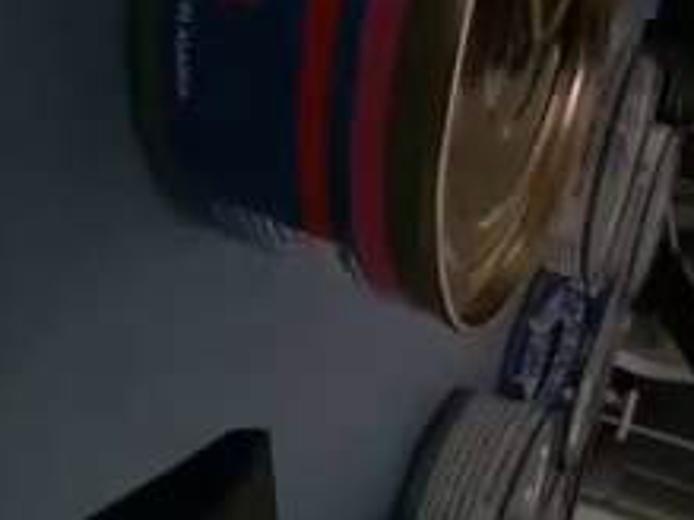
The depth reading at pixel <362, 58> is 128 mm.
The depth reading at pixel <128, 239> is 140 mm.
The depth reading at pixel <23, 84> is 115 mm.
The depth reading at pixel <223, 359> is 178 mm.
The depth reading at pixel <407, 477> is 308 mm.
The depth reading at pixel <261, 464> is 98 mm.
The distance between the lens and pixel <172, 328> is 158 mm.
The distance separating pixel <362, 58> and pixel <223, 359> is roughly 69 mm.
